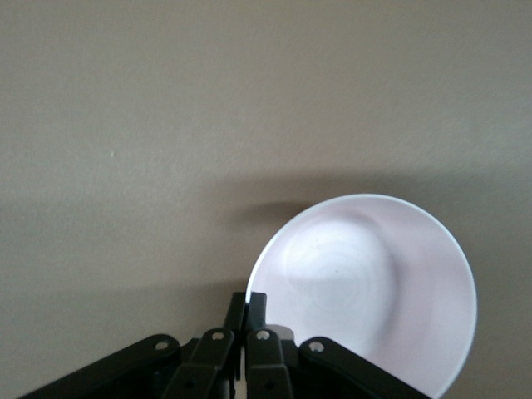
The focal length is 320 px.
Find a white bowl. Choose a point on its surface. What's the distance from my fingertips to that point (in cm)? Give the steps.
Where the fingertips would meet: pixel (248, 324), depth ~ 16.4 cm
White bowl: pixel (362, 272), depth ~ 18.8 cm
Ahead = object depth - fingertip depth = 18.8 - 16.4 = 2.4 cm
Right of the fingertips ~ 6.5 cm
Down from the fingertips ~ -2.2 cm
Total distance = sqrt(ahead**2 + right**2 + down**2) = sqrt(2.4**2 + 6.5**2 + (-2.2)**2) = 7.3 cm
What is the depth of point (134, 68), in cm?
19.5
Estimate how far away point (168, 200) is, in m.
0.198
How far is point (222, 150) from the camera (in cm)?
19.8
